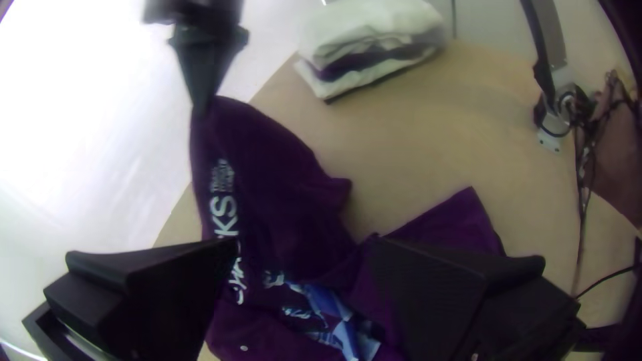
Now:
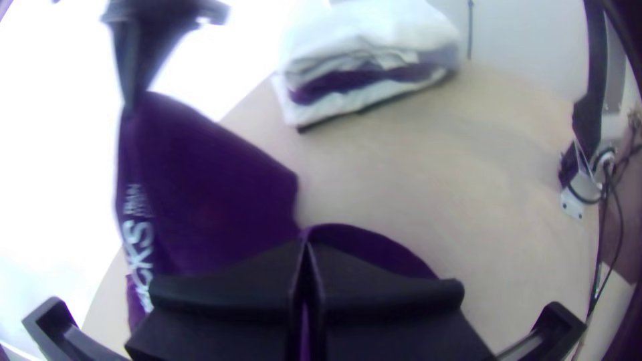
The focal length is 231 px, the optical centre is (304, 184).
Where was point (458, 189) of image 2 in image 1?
[454, 132]
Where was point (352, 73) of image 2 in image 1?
[362, 55]
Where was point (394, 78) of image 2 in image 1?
[395, 57]
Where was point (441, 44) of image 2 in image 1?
[429, 27]
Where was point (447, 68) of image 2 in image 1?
[436, 46]
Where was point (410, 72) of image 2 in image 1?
[407, 51]
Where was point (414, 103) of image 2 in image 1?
[413, 75]
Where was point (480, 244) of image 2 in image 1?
[477, 167]
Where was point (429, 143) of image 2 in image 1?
[428, 102]
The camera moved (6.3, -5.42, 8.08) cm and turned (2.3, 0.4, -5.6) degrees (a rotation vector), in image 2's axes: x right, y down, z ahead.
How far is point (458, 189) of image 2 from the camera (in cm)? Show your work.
Same point in image 1: (454, 132)
Lens distortion: too large to triangulate
Depth by eye ≈ 23.2 cm
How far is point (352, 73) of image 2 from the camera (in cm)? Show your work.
Same point in image 1: (362, 55)
Lens distortion: too large to triangulate
Depth by eye ≈ 32.1 cm
